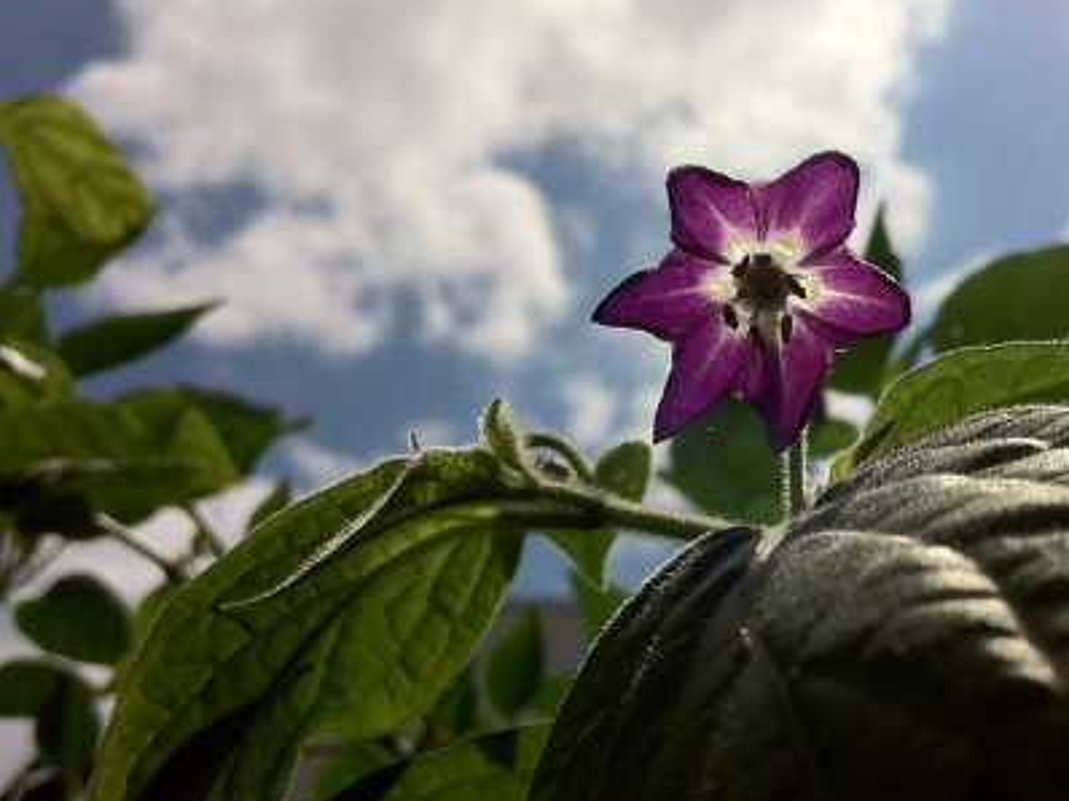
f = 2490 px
Prompt: Report the longest visible dimension of the purple petal at <664, 297>. (in millimeters)
Response: 12 mm

Prompt: Give the depth of the purple flower relative to the camera.
(a) 344 mm
(b) 216 mm
(c) 876 mm
(d) 549 mm
Response: (b)

Prompt: What's the depth of the purple petal at <664, 297> in this frame?
(a) 322 mm
(b) 774 mm
(c) 499 mm
(d) 208 mm
Response: (d)

Prompt: The purple flower — how long is it?
(a) 73 mm
(b) 29 mm
(c) 46 mm
(d) 18 mm
Response: (b)

